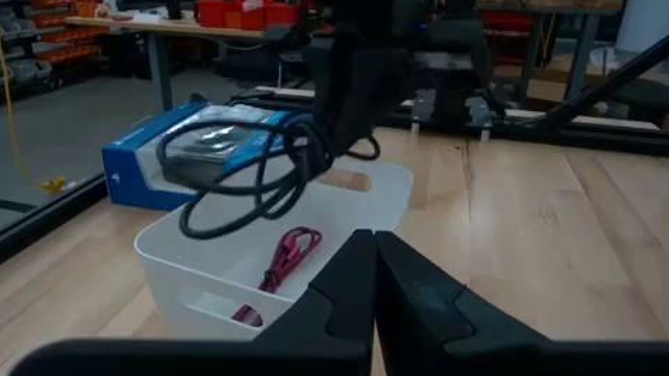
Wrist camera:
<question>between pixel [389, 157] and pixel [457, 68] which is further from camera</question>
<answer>pixel [389, 157]</answer>
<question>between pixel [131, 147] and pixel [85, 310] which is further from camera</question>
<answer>pixel [131, 147]</answer>
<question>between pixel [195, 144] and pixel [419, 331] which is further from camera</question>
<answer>pixel [195, 144]</answer>
